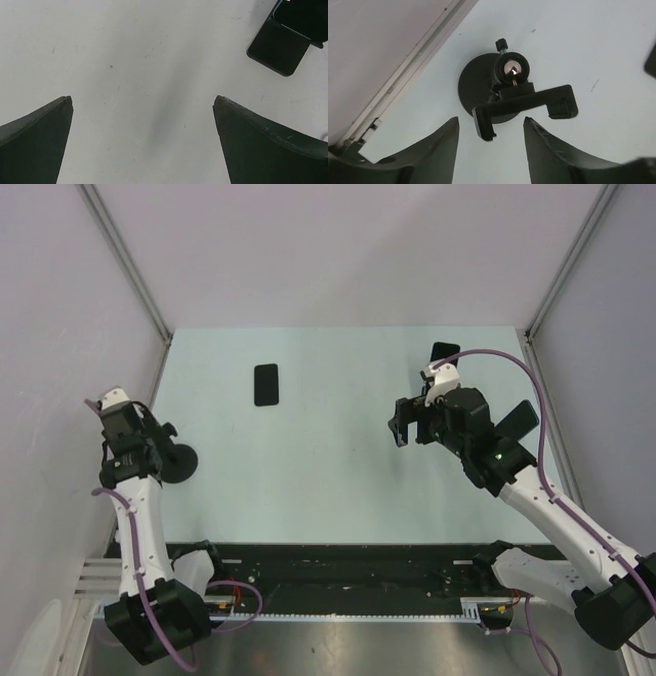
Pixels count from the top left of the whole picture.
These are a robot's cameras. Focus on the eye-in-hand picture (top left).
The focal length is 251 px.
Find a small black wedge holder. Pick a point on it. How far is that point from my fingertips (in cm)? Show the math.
Where the fingertips would meet: at (142, 101), depth ~ 14.9 cm
Small black wedge holder: at (282, 49), depth ~ 36.3 cm
Forward = object depth - fingertip depth = 36.3 - 14.9 = 21.4 cm
Right of the fingertips ~ 20.3 cm
Down from the fingertips ~ -5.1 cm
Total distance = sqrt(forward**2 + right**2 + down**2) = sqrt(21.4**2 + 20.3**2 + (-5.1)**2) = 29.9 cm
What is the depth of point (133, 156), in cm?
36.2
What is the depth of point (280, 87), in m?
0.358
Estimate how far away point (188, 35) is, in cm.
39.6
